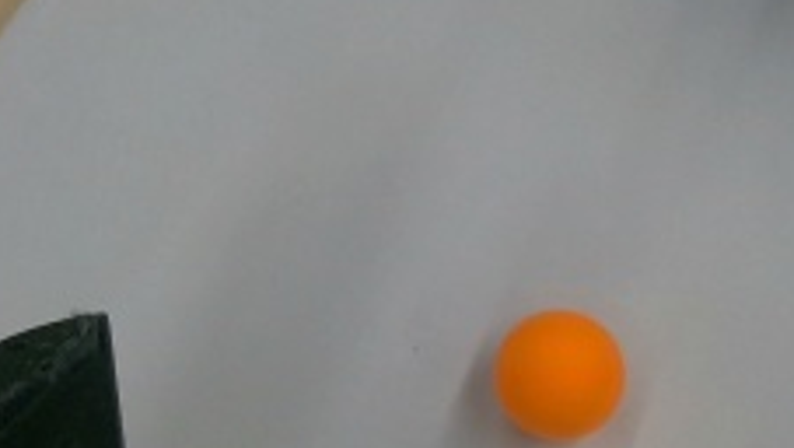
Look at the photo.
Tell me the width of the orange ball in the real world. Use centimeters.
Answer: Roughly 3.9 centimeters.
